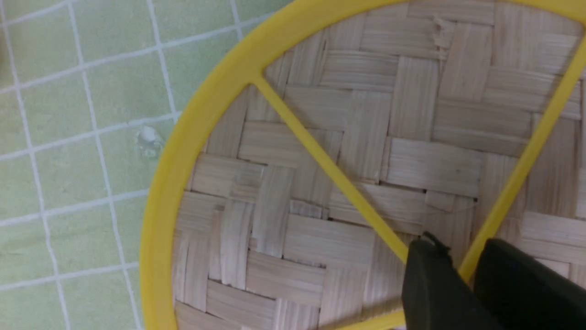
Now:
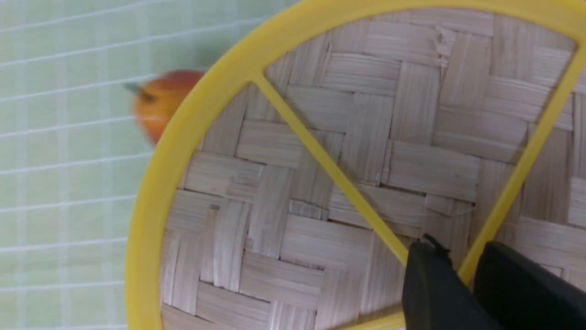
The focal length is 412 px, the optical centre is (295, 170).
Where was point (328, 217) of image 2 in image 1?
moved
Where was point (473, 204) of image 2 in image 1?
moved
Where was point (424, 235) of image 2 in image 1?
moved
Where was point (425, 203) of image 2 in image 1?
moved
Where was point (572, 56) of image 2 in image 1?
moved
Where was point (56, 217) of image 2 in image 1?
out of view
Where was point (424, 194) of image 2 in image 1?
moved
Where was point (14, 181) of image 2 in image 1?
out of view
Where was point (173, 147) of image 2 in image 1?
moved
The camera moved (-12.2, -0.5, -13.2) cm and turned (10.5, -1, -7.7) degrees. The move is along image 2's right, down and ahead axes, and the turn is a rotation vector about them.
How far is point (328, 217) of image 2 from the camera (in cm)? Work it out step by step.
Same point in image 1: it moved, so can't triangulate
Depth by eye ≈ 13.5 cm
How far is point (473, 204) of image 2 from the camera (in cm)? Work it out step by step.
Same point in image 1: it moved, so can't triangulate
Depth by eye ≈ 12.9 cm
